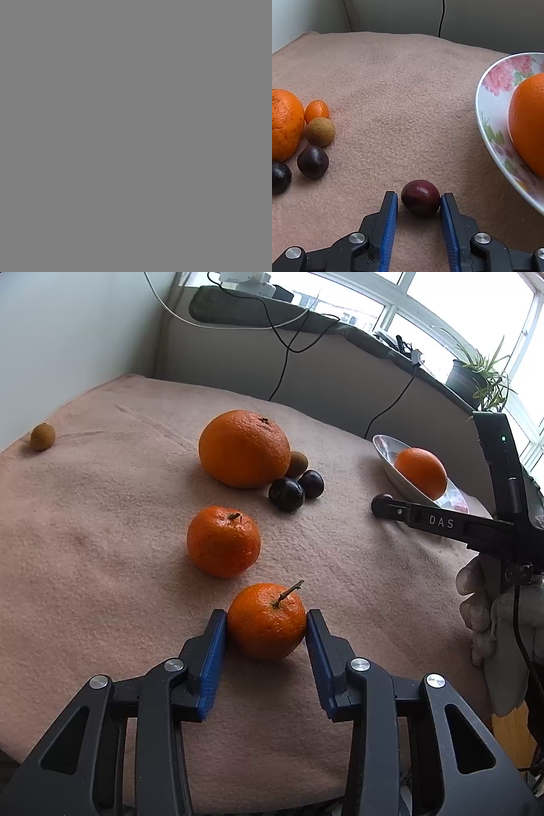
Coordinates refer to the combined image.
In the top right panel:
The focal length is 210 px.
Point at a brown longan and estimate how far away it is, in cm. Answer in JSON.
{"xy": [319, 132], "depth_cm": 15.6}
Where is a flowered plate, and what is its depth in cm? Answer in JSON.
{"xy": [497, 81], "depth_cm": 15.5}
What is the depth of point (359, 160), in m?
0.15
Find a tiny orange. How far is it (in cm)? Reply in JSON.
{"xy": [316, 111], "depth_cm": 17.3}
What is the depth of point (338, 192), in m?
0.14
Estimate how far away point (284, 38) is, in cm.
33.1
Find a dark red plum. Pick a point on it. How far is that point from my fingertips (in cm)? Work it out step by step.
Where the fingertips would meet: pixel (418, 203), depth: about 12.9 cm
Dark red plum: pixel (420, 198), depth: about 11.3 cm
Ahead = object depth - fingertip depth = 11.3 - 12.9 = -1.6 cm
Right of the fingertips: about 0.1 cm
Down from the fingertips: about -0.8 cm
Straight-line distance = sqrt(ahead^2 + right^2 + down^2) = sqrt((-1.6)^2 + 0.1^2 + (-0.8)^2) = 1.8 cm
